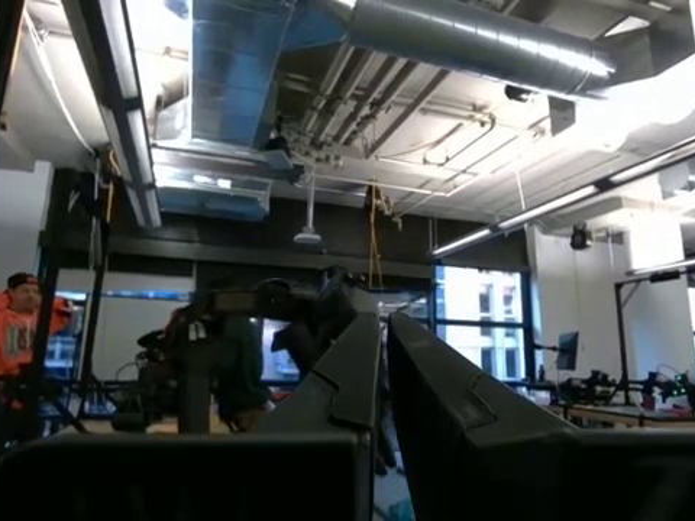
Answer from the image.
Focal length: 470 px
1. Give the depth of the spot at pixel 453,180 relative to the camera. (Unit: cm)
452.1
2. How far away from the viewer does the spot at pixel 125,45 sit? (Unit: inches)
84.1
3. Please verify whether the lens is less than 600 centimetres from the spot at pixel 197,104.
yes
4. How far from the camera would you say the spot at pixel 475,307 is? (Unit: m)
5.401
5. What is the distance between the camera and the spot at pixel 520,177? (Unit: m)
4.403
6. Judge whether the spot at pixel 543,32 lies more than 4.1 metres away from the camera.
no
